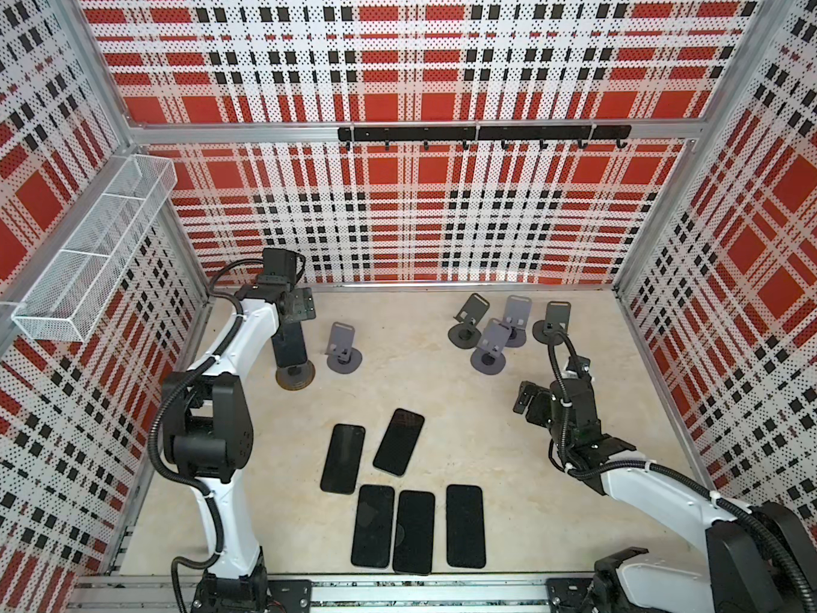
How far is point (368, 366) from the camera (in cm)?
107.1
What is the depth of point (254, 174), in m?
1.008
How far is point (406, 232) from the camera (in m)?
1.157
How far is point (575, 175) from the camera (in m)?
1.018
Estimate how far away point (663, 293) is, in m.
1.092
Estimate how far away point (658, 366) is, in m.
1.118
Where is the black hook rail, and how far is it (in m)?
(502, 135), 0.899 m
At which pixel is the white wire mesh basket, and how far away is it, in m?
(78, 284), 0.717 m
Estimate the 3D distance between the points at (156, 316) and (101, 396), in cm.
25.7
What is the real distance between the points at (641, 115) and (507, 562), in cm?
91.8
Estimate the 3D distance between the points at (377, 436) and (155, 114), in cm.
80.5
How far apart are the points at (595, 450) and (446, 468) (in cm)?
34.0
